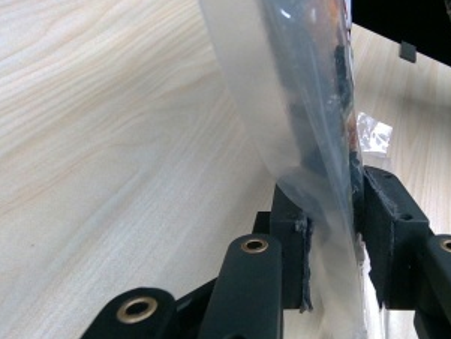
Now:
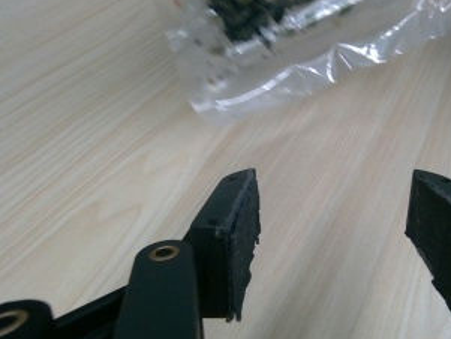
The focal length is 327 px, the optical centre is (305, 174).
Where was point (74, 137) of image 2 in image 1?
out of view
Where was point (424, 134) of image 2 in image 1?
hidden
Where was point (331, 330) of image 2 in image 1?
out of view
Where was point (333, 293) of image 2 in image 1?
out of view
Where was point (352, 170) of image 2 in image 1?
hidden
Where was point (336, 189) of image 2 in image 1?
hidden
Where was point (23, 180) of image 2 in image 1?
out of view
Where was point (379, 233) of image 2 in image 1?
out of view
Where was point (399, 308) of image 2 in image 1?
out of view
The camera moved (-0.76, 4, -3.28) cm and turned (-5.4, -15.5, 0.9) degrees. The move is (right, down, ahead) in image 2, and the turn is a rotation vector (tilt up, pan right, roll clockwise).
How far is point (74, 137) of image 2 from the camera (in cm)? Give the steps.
In image 1: out of view, so can't triangulate
Depth ~ 20.6 cm
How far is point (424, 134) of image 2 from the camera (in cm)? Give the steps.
In image 1: hidden, so can't triangulate
Depth ~ 22.9 cm
